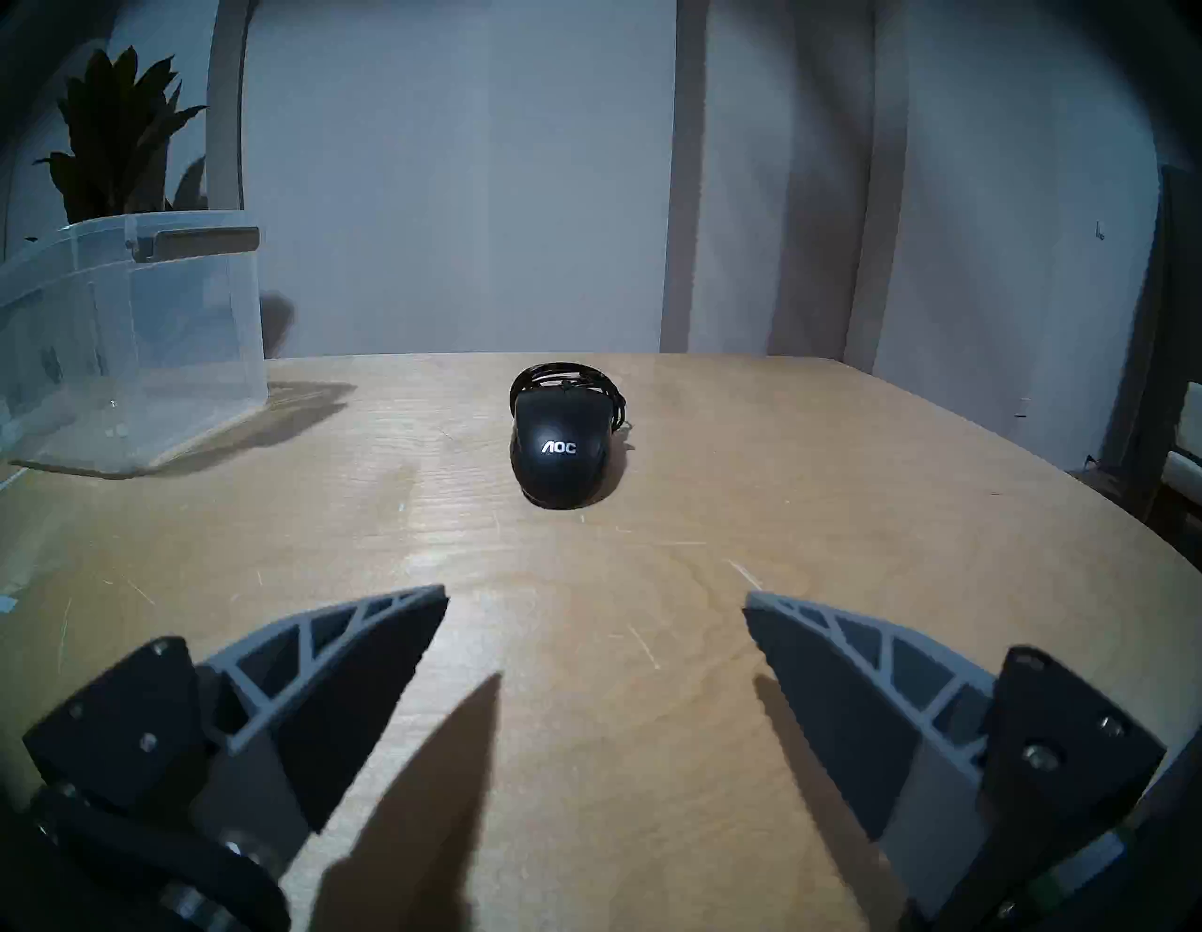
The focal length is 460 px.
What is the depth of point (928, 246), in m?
1.373
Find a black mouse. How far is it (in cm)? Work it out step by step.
Location: (565, 406)
Endpoints: (512, 435), (611, 435)
Span in pixels = 611 - 512 = 99 px
Real span: about 5.3 cm
Depth = focal length * real span / span in pixels = 460 * 5.3 / 99 = 24.6 cm
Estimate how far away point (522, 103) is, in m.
1.095
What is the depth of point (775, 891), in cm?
8.2
